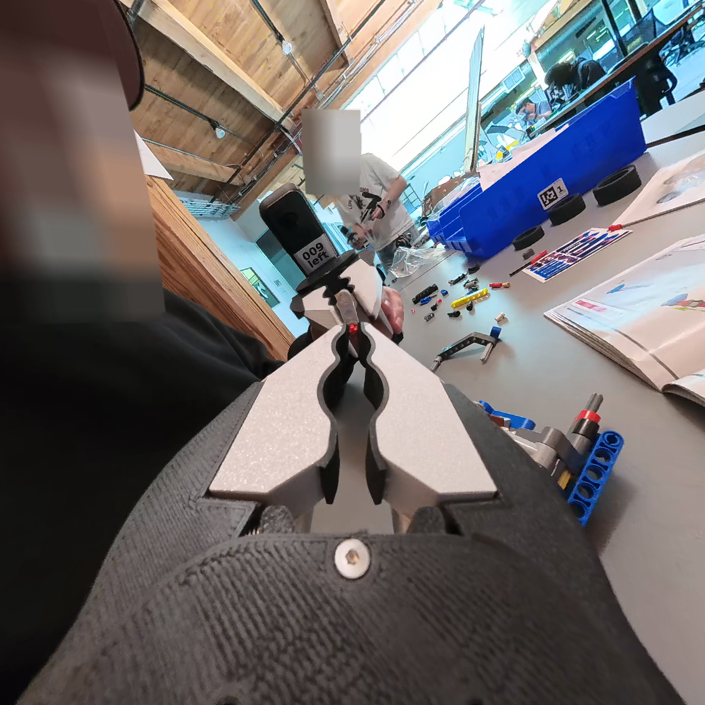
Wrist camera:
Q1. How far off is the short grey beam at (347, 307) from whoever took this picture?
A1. Approximately 0.160 meters

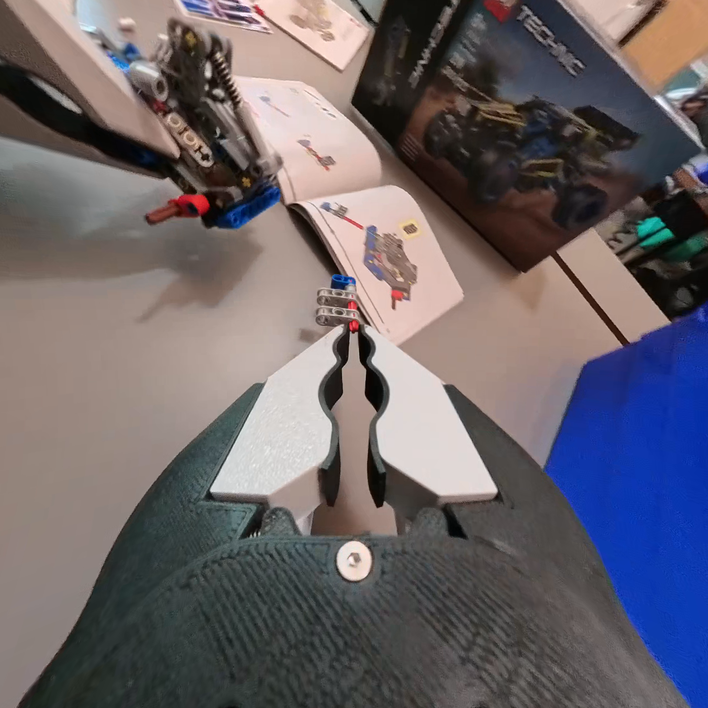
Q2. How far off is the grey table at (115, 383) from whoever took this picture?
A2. Approximately 0.137 meters

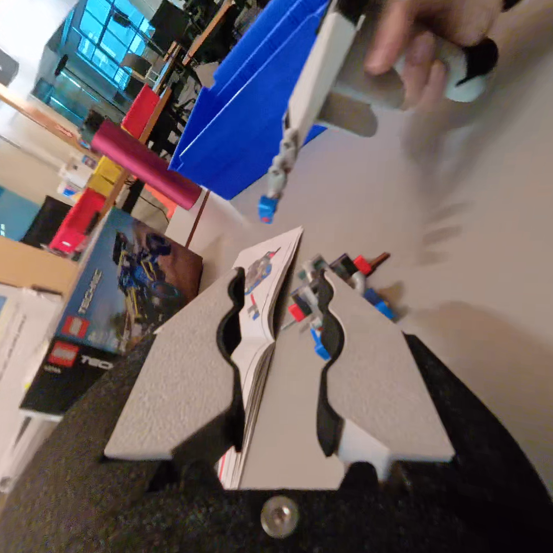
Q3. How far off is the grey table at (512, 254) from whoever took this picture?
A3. Approximately 0.173 meters

